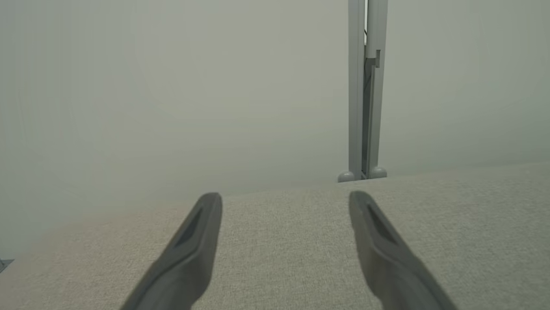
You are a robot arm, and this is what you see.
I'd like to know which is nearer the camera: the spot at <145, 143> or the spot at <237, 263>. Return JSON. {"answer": "spot at <237, 263>"}
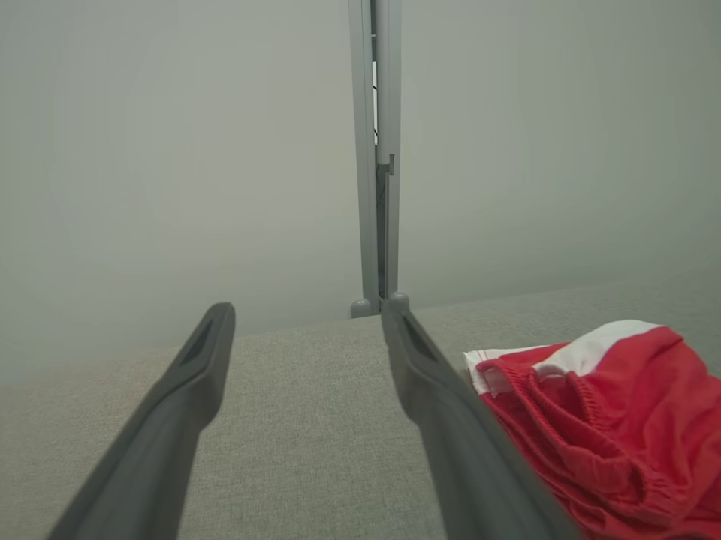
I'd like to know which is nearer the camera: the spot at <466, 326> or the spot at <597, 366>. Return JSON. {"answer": "spot at <597, 366>"}
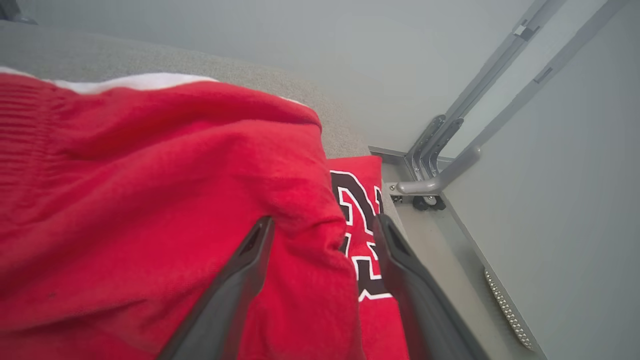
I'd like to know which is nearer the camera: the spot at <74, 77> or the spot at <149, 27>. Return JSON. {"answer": "spot at <74, 77>"}
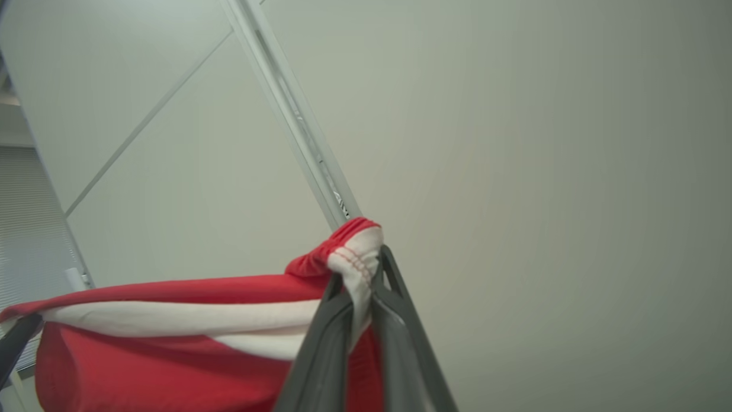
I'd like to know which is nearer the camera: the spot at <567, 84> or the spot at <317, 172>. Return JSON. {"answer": "spot at <567, 84>"}
